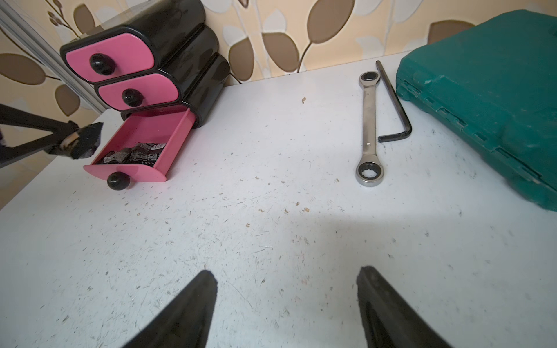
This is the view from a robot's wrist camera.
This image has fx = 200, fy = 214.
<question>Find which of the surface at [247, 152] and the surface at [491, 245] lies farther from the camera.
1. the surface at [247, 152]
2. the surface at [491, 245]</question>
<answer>1.</answer>
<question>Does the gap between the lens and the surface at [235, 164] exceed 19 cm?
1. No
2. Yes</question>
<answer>2.</answer>
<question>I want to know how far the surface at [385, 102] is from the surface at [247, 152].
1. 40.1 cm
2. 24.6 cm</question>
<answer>2.</answer>
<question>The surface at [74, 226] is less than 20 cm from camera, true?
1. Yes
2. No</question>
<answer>2.</answer>
